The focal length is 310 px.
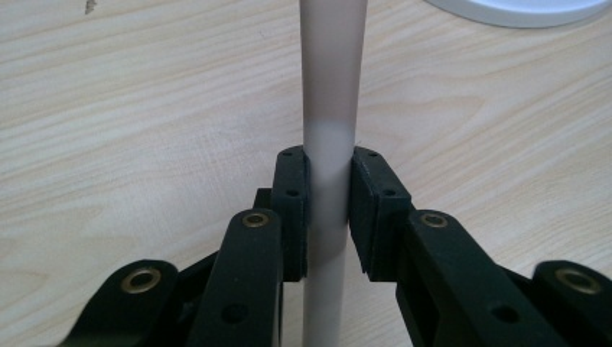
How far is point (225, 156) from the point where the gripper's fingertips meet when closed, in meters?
0.07

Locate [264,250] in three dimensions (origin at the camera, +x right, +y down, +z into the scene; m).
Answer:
(-0.008, 0.016, 0.065)

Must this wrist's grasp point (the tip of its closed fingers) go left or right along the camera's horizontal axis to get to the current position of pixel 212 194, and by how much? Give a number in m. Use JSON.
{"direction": "left", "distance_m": 0.056}

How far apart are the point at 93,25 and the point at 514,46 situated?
0.25m

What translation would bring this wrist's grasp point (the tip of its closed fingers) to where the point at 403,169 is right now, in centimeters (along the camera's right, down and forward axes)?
(4.2, -1.0, 5.1)

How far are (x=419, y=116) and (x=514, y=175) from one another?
5.9 centimetres

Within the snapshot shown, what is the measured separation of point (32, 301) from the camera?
13.8 cm

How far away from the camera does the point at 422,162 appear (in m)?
0.17

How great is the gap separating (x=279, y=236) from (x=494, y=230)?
136 mm

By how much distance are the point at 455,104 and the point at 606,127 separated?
8.9 cm

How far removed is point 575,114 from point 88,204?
10.54 inches

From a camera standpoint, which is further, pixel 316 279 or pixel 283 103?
pixel 283 103

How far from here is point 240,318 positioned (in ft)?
0.17

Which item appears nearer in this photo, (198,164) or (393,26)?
(198,164)

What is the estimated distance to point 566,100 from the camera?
183 mm

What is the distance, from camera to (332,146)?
0.09 metres

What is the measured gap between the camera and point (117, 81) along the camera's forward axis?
0.17 m

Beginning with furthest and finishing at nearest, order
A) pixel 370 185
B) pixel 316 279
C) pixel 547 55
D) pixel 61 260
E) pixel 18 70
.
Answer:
pixel 547 55
pixel 18 70
pixel 61 260
pixel 316 279
pixel 370 185

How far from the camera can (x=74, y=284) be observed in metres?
0.14

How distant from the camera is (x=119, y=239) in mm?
147

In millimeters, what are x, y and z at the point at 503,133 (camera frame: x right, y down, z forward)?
(110, -22, 174)

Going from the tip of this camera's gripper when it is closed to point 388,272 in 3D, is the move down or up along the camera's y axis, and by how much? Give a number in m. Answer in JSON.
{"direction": "down", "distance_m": 0.019}

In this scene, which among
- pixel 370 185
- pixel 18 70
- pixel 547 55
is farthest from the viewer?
pixel 547 55

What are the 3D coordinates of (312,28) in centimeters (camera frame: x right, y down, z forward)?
(0.2, -3.5, 7.6)

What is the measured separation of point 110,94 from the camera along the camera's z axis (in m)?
0.17

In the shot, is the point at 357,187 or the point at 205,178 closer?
the point at 357,187

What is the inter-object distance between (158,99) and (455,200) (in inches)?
6.55
